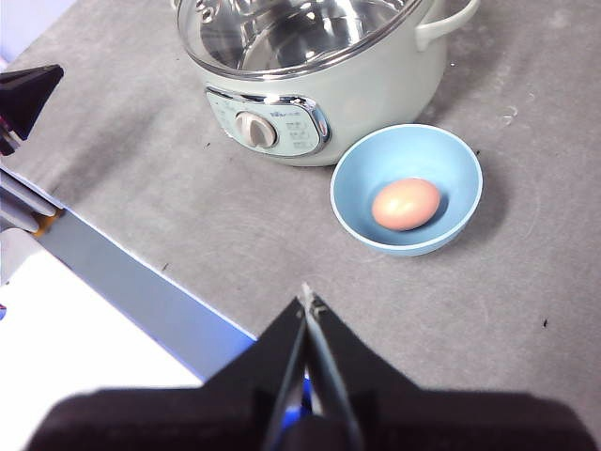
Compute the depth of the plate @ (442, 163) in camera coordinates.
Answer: 374 mm
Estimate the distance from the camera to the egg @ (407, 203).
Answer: 354 mm
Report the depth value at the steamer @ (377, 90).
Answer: 347 mm
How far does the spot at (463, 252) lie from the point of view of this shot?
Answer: 361 mm
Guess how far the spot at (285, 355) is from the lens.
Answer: 91 mm
